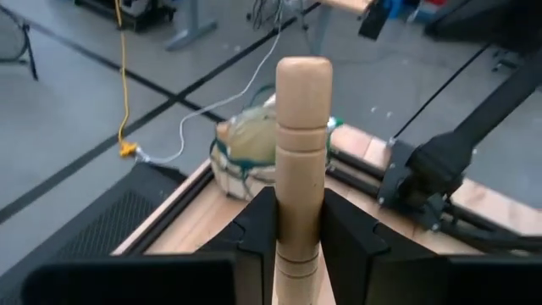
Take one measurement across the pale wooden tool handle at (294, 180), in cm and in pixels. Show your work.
Physical size: about 1.6 cm
Edge pixels: (276, 180), (323, 181)
Size in pixels = sqrt((323 - 276)^2 + (181 - 180)^2) = 47 px
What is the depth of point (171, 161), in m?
1.618
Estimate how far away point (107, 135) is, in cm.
167.9
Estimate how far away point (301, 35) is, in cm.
301.7
